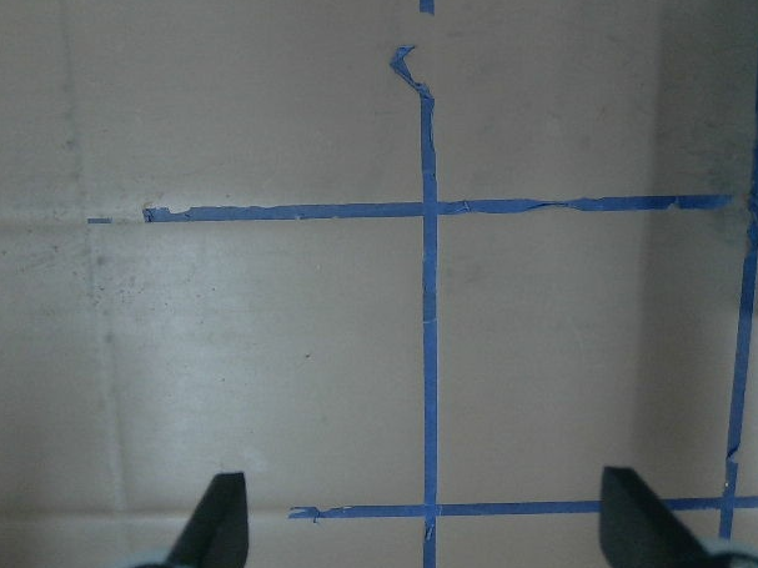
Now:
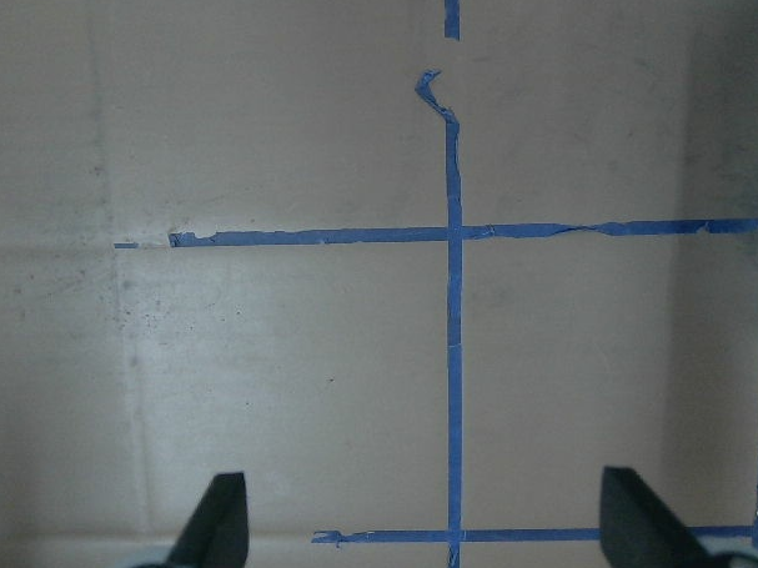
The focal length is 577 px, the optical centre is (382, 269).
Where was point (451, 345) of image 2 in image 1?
[426, 320]
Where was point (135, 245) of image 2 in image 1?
[109, 220]
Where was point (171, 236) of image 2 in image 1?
[145, 211]
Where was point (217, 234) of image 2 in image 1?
[192, 209]
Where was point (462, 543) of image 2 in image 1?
[438, 517]
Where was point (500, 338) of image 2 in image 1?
[474, 314]
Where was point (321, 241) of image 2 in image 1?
[296, 216]
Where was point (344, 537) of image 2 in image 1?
[320, 513]
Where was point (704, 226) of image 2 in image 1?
[675, 202]
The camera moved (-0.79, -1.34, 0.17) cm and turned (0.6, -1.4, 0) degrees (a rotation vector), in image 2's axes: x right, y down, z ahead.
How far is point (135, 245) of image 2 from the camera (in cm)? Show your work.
Match in image 1: (109, 220)
Lens distortion: small
Corrected for the turn = (109, 220) rotated by (-0.6, 1.4, 0) degrees = (126, 227)
Disparity in y = 227 - 245 = -18 px
Pixels from centre = 227 - 269 = -42 px
Depth = (focal length * move down - pixels from centre * move ahead) / disparity = (577 * (-1.34) - (-42) * 0.17) / (-18) = (-773.18 - (-7.14)) / (-18) = -766.04 / (-18) = 42.6 cm
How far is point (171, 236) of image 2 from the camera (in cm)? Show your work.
Match in image 1: (145, 211)
Lens distortion: small
Corrected for the turn = (145, 211) rotated by (-0.6, 1.4, 0) degrees = (162, 218)
Disparity in y = 218 - 236 = -18 px
Pixels from centre = 218 - 269 = -51 px
Depth = (focal length * move down - pixels from centre * move ahead) / disparity = (577 * (-1.34) - (-51) * 0.17) / (-18) = (-773.18 - (-8.67)) / (-18) = -764.51 / (-18) = 42.5 cm
